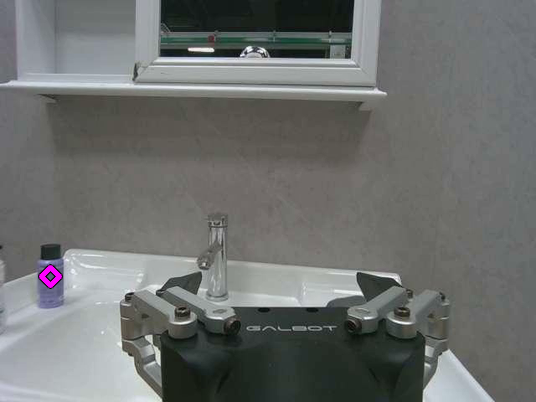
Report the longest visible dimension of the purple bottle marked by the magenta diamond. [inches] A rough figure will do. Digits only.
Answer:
5
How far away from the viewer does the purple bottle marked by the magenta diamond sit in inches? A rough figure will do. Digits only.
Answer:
25
